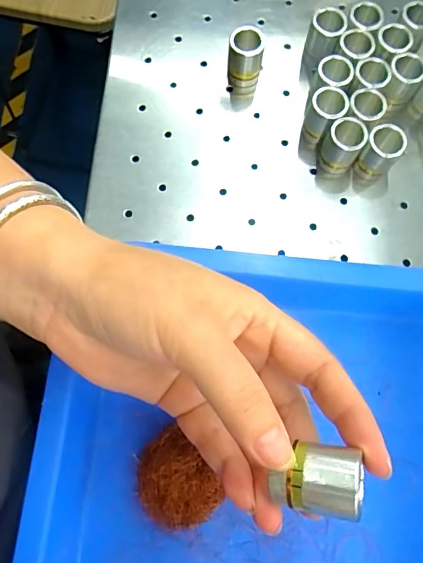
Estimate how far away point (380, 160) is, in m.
0.267
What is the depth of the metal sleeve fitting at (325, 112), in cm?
28.4
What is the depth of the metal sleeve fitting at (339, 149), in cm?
27.9
